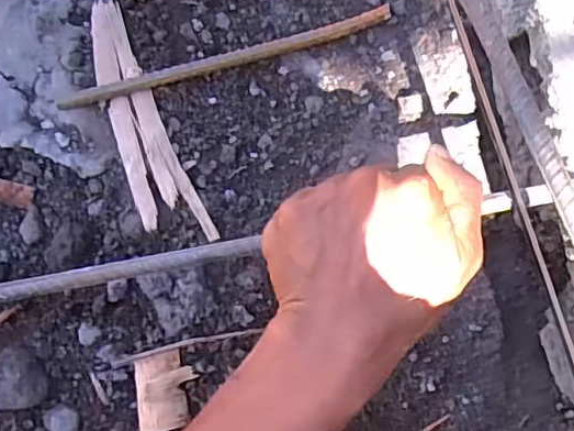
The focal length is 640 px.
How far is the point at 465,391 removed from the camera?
0.466 meters

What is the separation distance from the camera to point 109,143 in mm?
468

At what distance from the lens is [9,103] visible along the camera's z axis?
1.506 feet

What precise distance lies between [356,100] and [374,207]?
0.568 ft

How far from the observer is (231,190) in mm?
466

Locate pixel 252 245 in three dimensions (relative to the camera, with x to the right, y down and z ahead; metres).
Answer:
(-0.018, 0.016, 0.348)

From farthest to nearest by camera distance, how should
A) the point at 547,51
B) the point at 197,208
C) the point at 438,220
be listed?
the point at 197,208 → the point at 547,51 → the point at 438,220

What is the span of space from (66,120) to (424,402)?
1.082ft

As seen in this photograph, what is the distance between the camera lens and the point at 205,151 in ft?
1.538

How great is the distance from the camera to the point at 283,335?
0.311 m

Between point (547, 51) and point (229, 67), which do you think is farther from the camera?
point (229, 67)

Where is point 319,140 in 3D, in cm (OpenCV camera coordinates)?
(2.4, -5.5, 46.8)

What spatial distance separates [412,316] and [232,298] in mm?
180

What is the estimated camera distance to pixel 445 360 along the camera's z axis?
46.3 centimetres

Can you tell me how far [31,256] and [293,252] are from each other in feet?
0.787

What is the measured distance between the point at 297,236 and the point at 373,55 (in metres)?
0.200

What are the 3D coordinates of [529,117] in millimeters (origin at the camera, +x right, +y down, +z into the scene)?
(108, -44, 287)

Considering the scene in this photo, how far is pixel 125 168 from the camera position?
0.464m

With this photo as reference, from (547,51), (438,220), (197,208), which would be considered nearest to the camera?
(438,220)

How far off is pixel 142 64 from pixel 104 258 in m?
0.145

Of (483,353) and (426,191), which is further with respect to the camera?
(483,353)

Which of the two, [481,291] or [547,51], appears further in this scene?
[481,291]

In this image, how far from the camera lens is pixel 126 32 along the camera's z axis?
1.547ft
